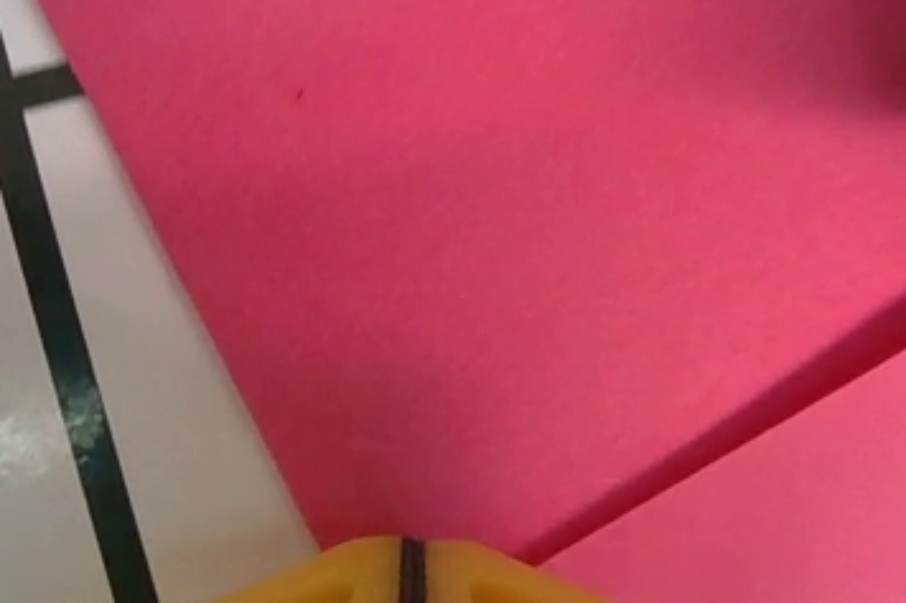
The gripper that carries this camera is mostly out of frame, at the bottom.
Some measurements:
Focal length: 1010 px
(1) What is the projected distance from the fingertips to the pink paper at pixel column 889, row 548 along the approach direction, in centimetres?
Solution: 1.3cm.
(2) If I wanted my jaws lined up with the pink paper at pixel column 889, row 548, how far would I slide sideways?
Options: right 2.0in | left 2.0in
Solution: right 2.0in
